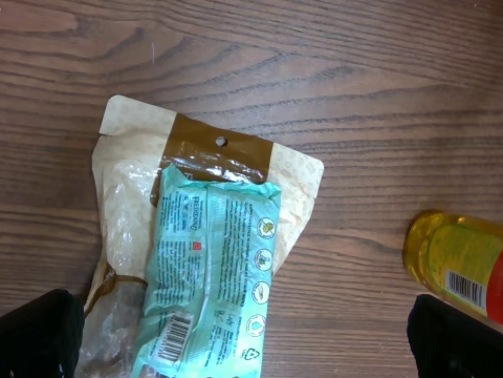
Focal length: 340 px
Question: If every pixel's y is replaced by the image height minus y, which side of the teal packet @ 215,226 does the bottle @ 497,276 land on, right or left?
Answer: right

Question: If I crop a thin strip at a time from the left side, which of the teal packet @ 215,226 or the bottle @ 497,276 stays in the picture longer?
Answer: the bottle

